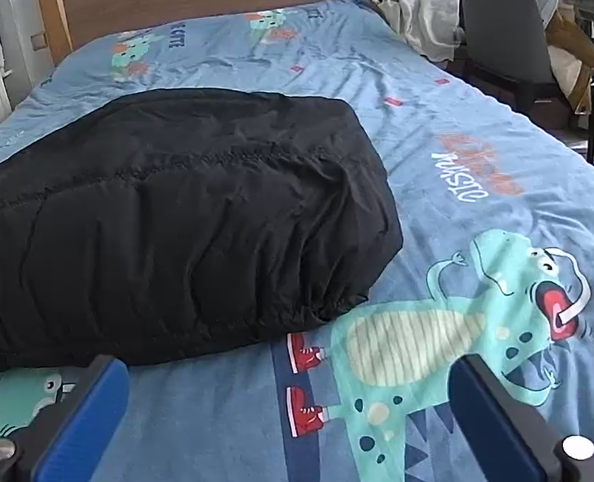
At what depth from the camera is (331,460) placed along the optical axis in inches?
12.13

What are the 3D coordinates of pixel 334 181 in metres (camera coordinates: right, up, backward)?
(0.035, 0.055, -0.407)

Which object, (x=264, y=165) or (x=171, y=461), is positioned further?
(x=264, y=165)

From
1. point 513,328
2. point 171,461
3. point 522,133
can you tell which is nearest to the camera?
point 171,461

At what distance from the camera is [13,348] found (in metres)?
0.34

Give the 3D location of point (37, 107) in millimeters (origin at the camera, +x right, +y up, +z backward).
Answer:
(-906, 464, -1279)

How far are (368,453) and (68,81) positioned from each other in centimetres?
163.4

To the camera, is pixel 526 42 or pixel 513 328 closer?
pixel 513 328

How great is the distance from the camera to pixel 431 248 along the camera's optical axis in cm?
48.4

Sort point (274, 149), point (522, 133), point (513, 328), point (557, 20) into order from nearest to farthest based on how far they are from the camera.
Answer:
1. point (513, 328)
2. point (274, 149)
3. point (522, 133)
4. point (557, 20)

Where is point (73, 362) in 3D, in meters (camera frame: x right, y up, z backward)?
(-0.213, -0.117, -0.367)

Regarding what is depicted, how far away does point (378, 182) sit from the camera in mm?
441

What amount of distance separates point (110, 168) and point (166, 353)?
191mm

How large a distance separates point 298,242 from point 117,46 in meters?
1.57

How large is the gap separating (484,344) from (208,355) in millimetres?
257

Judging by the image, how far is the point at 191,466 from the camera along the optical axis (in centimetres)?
31.1

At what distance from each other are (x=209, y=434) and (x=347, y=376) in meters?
0.13

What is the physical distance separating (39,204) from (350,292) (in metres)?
0.31

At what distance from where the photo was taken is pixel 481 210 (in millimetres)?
537

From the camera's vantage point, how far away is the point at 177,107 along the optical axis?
1.647 feet

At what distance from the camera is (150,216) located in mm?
369

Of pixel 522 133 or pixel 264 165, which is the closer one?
pixel 264 165

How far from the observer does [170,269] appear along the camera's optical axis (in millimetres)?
351
